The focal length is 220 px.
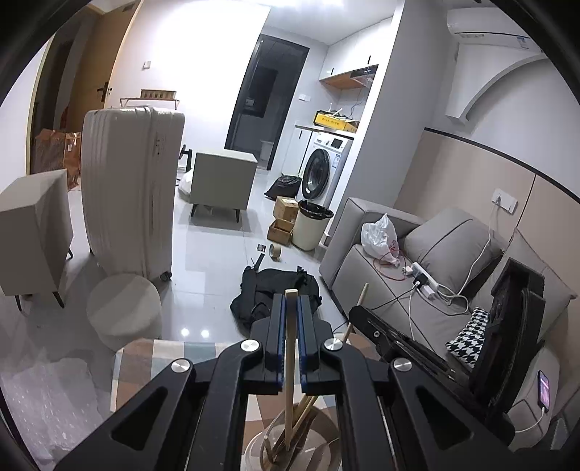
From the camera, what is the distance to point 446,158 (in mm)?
1202

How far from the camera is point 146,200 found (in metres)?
0.627

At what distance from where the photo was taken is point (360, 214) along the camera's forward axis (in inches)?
39.20

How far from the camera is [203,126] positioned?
209.5 cm

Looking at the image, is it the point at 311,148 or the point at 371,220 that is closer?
the point at 371,220

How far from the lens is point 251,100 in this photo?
2621 mm

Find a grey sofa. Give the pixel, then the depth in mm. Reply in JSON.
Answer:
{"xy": [386, 291], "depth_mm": 786}

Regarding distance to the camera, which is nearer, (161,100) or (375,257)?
(375,257)

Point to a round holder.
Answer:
(290, 447)

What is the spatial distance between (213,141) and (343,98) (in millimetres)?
1941

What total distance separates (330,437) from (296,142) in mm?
3072

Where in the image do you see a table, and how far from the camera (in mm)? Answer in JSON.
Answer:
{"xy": [152, 359], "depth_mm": 317}

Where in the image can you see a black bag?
(276, 290)

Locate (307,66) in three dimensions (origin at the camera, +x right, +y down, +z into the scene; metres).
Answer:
(0.255, -2.573, 2.413)

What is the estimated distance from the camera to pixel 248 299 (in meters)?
0.915

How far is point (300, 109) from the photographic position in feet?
9.089

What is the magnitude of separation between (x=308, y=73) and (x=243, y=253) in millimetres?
2820

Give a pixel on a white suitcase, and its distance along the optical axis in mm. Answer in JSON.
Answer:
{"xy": [131, 188], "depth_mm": 560}

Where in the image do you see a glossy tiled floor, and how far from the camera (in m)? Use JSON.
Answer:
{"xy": [210, 261], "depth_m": 1.173}

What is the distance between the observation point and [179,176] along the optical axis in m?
2.076

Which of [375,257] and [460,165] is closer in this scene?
[375,257]

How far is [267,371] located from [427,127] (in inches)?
78.19

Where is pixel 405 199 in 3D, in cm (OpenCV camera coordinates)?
(93.0, -38.3, 159.2)
